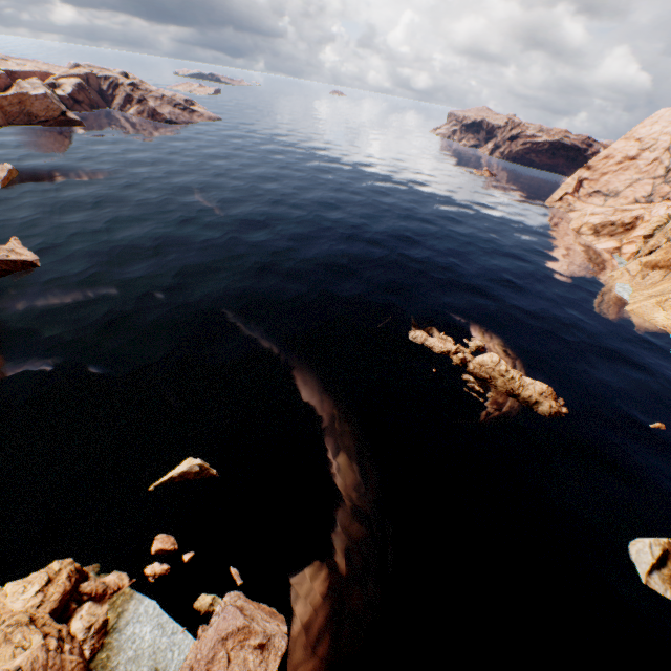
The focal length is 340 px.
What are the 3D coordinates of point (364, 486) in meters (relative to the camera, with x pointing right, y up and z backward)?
(2.18, -11.46, -25.38)

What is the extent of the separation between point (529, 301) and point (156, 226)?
5998 centimetres

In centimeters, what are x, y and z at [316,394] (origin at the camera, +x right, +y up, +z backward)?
(-183, -558, -3161)

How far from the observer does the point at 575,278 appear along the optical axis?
6094cm

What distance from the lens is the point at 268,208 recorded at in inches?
2635

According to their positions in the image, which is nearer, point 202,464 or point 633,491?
point 202,464

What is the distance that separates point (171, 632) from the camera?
1770 cm

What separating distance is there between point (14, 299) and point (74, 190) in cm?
3539

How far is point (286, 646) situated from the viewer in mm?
16781

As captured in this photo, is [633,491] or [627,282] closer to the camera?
[633,491]

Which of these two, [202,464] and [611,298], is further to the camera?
[611,298]

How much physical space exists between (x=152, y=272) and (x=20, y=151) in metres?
61.4

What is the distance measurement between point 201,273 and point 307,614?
39253 mm

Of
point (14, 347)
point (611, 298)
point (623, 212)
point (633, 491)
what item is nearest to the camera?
point (633, 491)

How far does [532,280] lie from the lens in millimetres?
57781

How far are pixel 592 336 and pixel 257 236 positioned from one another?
52459mm

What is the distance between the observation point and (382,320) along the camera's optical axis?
139 ft

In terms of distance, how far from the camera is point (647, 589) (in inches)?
889

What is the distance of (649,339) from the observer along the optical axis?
1887 inches

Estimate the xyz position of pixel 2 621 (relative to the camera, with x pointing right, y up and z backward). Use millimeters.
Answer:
(-14929, -12813, -15047)

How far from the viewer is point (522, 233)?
7656cm

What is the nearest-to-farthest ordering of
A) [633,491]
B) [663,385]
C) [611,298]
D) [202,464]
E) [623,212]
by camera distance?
[202,464] → [633,491] → [663,385] → [611,298] → [623,212]

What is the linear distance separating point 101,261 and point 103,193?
26.4 meters
